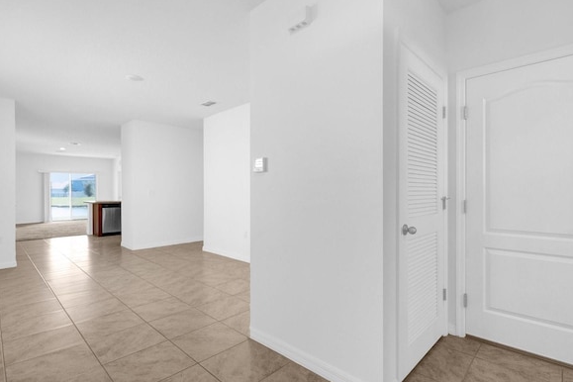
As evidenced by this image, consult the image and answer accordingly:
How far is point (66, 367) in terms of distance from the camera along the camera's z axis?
217 cm

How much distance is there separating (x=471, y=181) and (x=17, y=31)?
166 inches

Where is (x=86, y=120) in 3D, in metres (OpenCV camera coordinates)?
(-4.16, -1.48, 6.47)

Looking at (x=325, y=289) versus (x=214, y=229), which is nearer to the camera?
(x=325, y=289)

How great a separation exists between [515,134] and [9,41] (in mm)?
4582

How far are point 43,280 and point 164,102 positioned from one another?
316cm

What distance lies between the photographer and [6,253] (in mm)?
5056

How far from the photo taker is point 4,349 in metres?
2.43

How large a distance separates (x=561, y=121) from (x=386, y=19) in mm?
1461

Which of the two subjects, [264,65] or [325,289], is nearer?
[325,289]

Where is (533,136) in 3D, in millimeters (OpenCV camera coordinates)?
(1801, -400, 2130)

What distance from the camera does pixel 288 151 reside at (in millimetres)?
2202

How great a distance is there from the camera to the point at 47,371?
2131 mm

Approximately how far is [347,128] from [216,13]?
1647mm

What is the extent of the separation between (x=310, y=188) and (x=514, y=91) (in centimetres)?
173

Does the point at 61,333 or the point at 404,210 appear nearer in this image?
the point at 404,210

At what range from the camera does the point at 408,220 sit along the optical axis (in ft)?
6.30

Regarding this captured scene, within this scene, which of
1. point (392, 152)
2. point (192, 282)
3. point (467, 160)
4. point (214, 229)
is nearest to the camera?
point (392, 152)

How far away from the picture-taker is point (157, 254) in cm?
594

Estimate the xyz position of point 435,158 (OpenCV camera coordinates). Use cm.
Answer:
(117, -25, 231)

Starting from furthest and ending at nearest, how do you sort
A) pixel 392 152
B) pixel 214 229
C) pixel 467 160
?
pixel 214 229 > pixel 467 160 > pixel 392 152

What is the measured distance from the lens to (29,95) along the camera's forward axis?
4.76m

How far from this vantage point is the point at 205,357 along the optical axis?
2.25 meters
